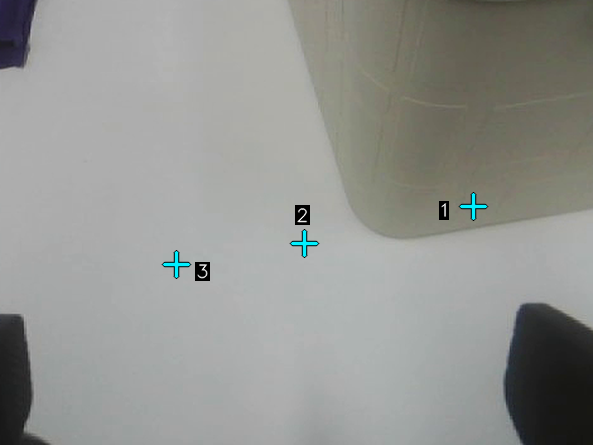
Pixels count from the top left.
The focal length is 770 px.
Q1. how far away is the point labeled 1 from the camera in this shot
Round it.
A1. approximately 35 cm

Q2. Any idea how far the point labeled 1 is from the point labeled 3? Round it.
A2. approximately 14 cm

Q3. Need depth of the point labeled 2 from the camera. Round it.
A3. approximately 38 cm

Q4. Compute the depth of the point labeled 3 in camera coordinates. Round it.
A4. approximately 38 cm

